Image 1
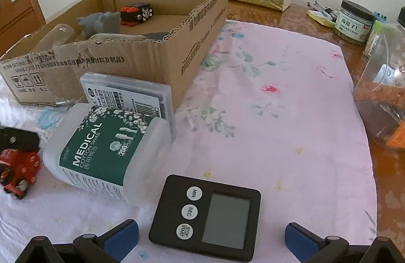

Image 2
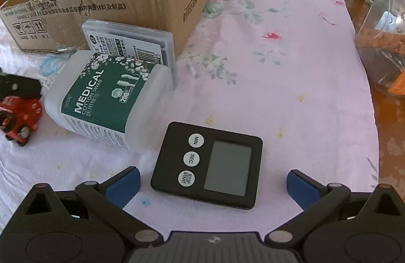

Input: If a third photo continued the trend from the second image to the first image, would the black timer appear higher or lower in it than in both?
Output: Lower.
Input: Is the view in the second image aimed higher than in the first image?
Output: No.
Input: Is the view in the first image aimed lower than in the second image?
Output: No.
